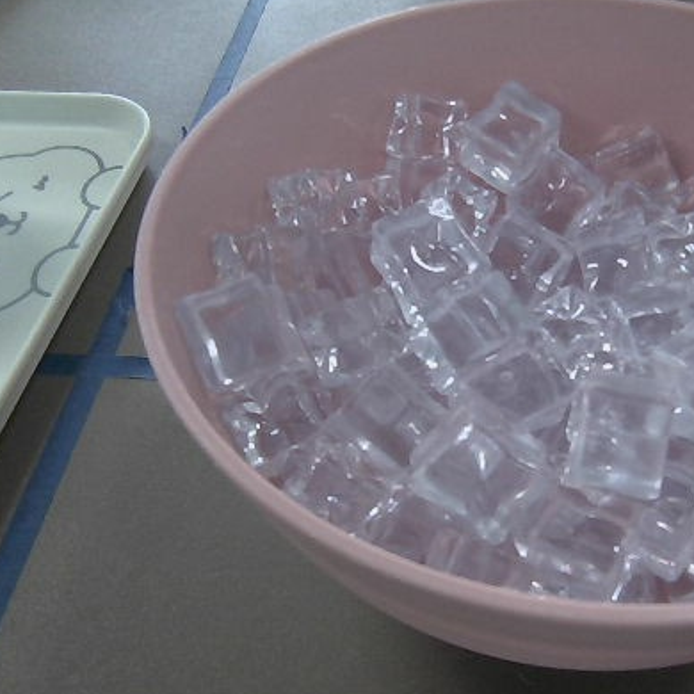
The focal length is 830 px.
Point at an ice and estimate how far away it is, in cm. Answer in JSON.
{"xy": [500, 143], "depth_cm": 25.3}
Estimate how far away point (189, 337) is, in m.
0.179
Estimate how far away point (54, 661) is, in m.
0.217
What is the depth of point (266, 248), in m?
0.213
